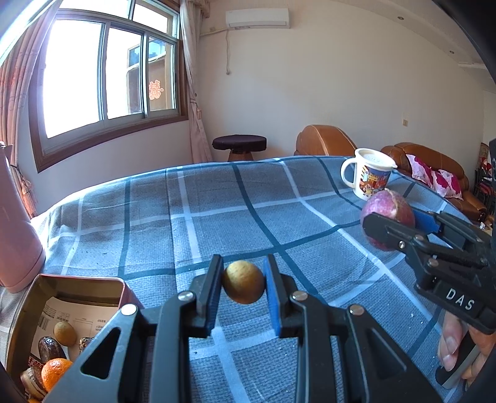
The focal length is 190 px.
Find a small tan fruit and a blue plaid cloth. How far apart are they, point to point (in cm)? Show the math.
Small tan fruit: at (243, 281), depth ≈ 9.9 cm
Blue plaid cloth: at (152, 230), depth ≈ 26.2 cm
Gap in the image plane ≈ 13.7 cm
Depth gap = 26.2 - 9.9 = 16.3 cm
Total distance = sqrt(gap in the image plane^2 + depth gap^2) = sqrt(13.7^2 + 16.3^2) = 21.3 cm
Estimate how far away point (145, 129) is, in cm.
137.8
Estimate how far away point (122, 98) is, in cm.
111.1
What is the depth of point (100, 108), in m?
0.90
